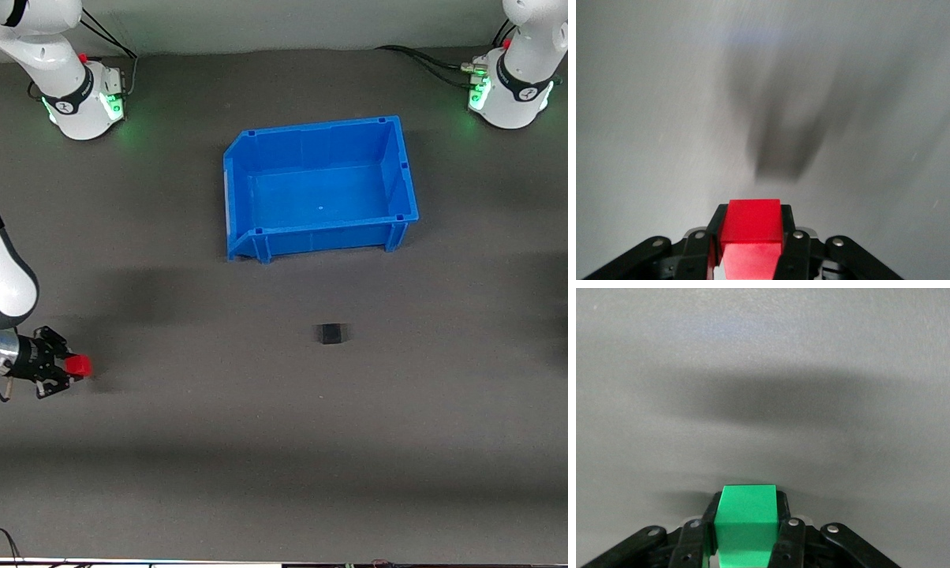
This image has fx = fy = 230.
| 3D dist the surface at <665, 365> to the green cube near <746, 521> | 9.8 centimetres |
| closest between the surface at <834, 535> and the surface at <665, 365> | the surface at <834, 535> |
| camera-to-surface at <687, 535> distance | 10.6 centimetres |
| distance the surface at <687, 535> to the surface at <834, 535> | 6.9 centimetres |
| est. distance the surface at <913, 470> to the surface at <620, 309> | 19.5 centimetres |
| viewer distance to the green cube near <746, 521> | 12.3 centimetres |
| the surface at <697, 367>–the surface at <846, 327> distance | 8.2 centimetres |
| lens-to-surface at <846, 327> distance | 11.7 centimetres |
